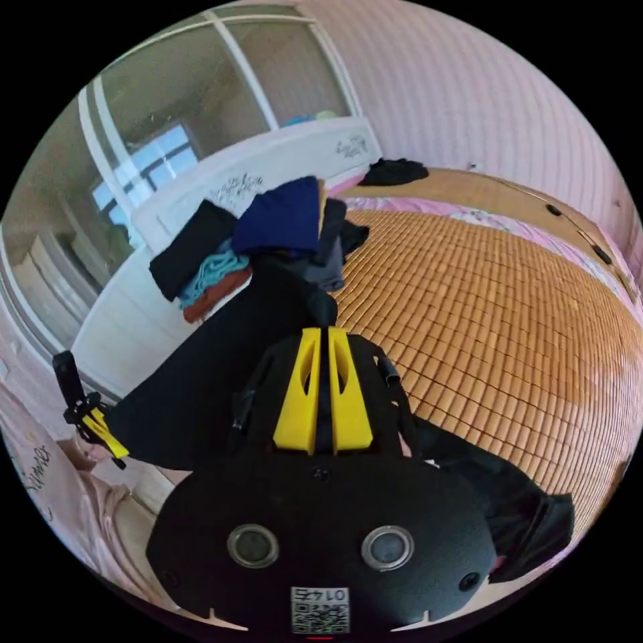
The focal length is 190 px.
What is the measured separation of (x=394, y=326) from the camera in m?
0.384

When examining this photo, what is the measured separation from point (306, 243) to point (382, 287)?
8.68 inches

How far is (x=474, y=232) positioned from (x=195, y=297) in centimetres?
92.6

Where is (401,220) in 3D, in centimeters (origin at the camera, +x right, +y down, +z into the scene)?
(30.1, -41.8, 62.1)

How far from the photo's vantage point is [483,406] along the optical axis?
224 mm

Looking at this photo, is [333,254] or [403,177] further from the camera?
[403,177]

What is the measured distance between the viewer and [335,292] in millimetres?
500

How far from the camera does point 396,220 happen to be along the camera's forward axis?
2.072ft

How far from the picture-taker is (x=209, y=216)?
47.6cm

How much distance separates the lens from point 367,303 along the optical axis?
445 millimetres

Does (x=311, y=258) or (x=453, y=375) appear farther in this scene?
(x=311, y=258)

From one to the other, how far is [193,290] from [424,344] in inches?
24.01

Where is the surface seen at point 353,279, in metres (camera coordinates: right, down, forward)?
(0.083, -0.138, 0.512)

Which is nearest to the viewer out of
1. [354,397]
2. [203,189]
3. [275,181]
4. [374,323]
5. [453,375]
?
[354,397]

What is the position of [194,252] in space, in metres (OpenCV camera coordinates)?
(-0.384, -0.227, 0.459)

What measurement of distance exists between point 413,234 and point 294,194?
1.327ft

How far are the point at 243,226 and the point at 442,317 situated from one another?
1.789ft

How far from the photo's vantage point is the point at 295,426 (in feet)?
0.207

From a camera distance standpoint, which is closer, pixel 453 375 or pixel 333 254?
pixel 453 375

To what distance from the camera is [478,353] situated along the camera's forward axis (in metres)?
0.277

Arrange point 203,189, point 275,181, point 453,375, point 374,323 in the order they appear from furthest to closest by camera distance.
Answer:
point 275,181, point 203,189, point 374,323, point 453,375

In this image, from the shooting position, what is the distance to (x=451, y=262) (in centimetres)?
42.4

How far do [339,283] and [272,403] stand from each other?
45.8 cm
